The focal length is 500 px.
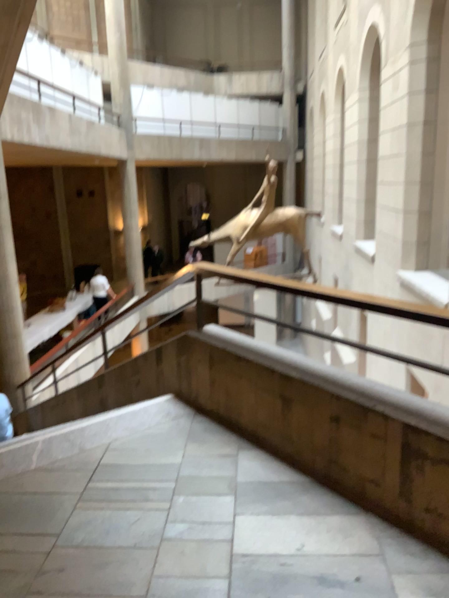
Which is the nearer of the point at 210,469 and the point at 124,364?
the point at 210,469

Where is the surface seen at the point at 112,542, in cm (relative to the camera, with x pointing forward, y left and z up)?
(206, 46, -103)

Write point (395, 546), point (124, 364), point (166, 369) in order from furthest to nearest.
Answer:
point (124, 364)
point (166, 369)
point (395, 546)

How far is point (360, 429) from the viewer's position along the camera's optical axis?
229 centimetres

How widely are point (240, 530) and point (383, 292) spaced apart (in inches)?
46.1

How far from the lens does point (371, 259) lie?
7.36 feet

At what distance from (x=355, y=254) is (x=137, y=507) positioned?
1.52 meters

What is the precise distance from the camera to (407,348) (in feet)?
7.10

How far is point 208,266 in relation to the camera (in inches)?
129

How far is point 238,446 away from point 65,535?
1.00 meters

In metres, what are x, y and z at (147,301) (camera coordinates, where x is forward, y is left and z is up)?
(3.97, 0.60, -0.07)

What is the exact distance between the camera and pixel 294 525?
2.10 meters

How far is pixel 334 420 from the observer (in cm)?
241

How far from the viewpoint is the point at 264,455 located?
8.68 ft

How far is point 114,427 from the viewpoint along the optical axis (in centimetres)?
299

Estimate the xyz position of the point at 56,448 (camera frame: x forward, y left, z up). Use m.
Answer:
(2.79, 0.93, -0.87)

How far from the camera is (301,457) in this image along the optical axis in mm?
2586

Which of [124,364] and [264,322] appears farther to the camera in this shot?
[124,364]

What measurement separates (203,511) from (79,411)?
132cm

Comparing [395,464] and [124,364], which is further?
[124,364]

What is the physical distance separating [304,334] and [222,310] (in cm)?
74

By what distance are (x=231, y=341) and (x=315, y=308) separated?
2.22ft

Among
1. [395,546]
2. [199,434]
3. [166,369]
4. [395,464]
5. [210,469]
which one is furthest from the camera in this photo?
[166,369]
